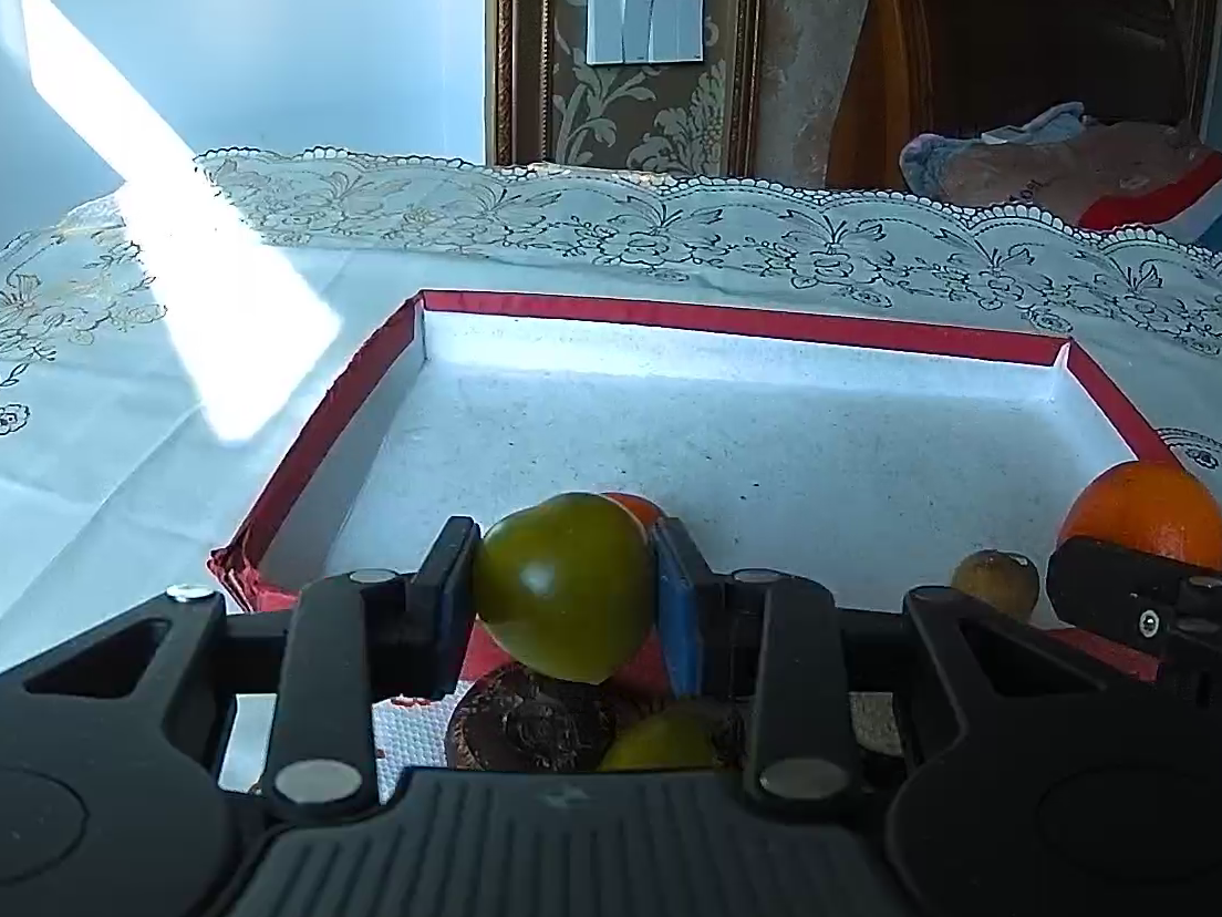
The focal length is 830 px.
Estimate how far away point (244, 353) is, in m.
0.380
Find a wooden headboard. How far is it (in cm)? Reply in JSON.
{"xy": [987, 28], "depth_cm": 125.7}
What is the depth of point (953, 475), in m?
0.303
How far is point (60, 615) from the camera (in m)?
0.220
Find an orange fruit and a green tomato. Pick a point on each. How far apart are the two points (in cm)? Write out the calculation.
Orange fruit: pixel (1153, 508), depth ≈ 13.7 cm
Green tomato: pixel (562, 573), depth ≈ 13.0 cm
Offset in the image plane ≈ 12.3 cm
Depth offset = 13.7 - 13.0 = 0.7 cm
Total distance = √(offset in the image plane² + depth offset²) = √(12.3² + 0.7²) = 12.3 cm
